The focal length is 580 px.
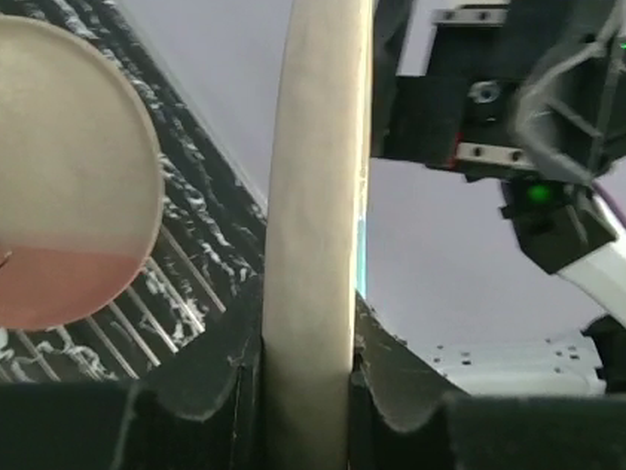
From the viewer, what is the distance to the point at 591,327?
0.584m

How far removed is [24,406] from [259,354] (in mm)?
61

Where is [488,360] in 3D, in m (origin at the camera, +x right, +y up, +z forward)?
(0.175, -0.125, 0.583)

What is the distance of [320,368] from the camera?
0.310 ft

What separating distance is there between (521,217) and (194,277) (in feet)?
1.249

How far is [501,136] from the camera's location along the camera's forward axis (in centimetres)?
30.6

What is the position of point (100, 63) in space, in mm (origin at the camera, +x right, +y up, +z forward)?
(-138, 111, 369)

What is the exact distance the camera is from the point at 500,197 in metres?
0.819

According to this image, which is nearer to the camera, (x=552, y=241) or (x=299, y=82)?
(x=299, y=82)

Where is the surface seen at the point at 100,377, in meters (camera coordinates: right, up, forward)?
(-0.182, -0.122, 0.502)

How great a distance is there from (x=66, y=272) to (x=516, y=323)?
27.43 inches

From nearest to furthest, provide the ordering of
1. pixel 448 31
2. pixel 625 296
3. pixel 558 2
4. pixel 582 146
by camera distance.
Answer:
pixel 582 146 → pixel 558 2 → pixel 448 31 → pixel 625 296

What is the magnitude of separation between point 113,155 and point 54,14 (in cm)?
40.1

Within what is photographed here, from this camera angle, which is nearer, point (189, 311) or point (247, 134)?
point (189, 311)

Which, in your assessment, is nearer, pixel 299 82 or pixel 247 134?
pixel 299 82

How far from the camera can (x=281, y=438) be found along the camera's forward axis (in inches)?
3.74

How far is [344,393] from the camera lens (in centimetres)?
9.4

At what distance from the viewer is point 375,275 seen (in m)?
0.925

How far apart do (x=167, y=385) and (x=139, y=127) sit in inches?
12.81

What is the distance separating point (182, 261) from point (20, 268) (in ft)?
0.864

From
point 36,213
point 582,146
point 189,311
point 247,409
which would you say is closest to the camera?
point 247,409

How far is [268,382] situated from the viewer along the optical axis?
96mm

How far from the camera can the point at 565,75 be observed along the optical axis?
25.7cm
